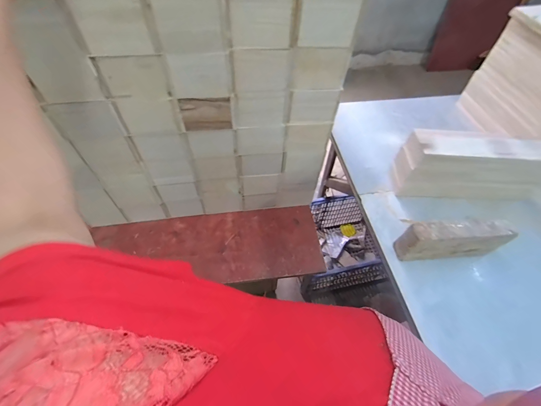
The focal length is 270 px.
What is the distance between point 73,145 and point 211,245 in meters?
0.449

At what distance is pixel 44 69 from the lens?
1.539 ft

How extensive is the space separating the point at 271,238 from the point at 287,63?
0.526 m

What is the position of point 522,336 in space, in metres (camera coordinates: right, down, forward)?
(0.497, 0.263, 0.527)

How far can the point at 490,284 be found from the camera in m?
0.582

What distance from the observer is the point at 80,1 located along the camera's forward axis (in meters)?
0.417

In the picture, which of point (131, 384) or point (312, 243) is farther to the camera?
point (312, 243)

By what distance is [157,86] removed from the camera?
21.36 inches

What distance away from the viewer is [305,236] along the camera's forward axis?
88.1cm

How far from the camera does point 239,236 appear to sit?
889 mm

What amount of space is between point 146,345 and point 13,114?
222 millimetres

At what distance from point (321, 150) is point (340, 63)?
0.818 ft

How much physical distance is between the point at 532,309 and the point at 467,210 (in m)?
0.244

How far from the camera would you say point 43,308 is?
0.148m

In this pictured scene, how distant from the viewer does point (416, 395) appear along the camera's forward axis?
0.582ft

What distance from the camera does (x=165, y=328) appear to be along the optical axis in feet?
0.514

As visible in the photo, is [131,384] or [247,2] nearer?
[131,384]

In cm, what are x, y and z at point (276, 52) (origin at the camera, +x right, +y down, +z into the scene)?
(1.2, -29.8, 52.9)

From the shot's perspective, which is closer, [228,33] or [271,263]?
[228,33]

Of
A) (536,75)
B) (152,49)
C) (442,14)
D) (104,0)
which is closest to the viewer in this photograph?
(104,0)

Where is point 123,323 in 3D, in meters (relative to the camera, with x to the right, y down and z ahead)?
(-0.082, 0.067, 0.148)

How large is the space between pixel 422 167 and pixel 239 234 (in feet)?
1.848

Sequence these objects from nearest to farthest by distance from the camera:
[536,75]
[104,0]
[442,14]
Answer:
[104,0]
[536,75]
[442,14]
